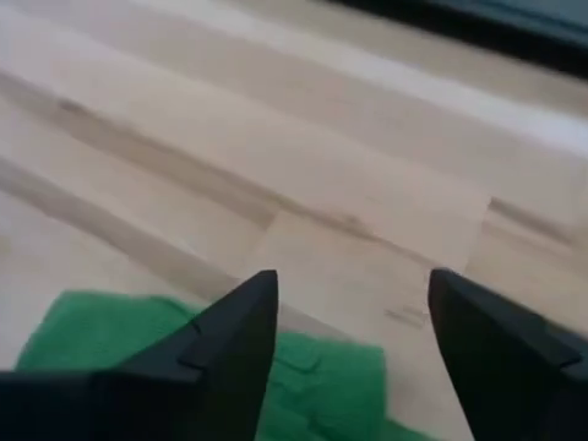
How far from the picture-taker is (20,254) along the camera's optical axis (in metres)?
0.183

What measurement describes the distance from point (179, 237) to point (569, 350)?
0.507 ft

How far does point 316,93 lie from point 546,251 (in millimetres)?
139

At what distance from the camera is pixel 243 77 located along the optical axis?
8.90 inches

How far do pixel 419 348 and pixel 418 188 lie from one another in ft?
0.243

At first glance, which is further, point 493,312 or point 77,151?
point 77,151

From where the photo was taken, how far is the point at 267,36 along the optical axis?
0.242 metres

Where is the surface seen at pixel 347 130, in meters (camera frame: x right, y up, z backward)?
(0.028, 0.047, -0.204)

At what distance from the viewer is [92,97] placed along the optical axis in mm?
226

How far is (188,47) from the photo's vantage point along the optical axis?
0.791 feet

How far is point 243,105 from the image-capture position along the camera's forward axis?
0.708 feet

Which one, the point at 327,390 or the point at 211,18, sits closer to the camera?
the point at 327,390

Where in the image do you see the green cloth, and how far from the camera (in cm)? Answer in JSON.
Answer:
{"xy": [114, 326], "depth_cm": 12.6}

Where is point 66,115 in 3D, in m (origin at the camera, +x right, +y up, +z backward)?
(-0.121, 0.056, -0.221)

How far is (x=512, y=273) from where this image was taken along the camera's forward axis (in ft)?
0.532

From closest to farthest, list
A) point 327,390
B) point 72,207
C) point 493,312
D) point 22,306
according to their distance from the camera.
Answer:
point 493,312 < point 327,390 < point 22,306 < point 72,207

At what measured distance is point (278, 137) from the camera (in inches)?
8.03

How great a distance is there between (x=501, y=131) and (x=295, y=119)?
107mm
